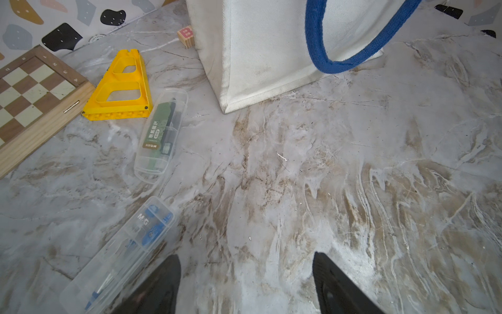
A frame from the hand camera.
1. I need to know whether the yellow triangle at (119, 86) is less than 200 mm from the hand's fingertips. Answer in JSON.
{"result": false}
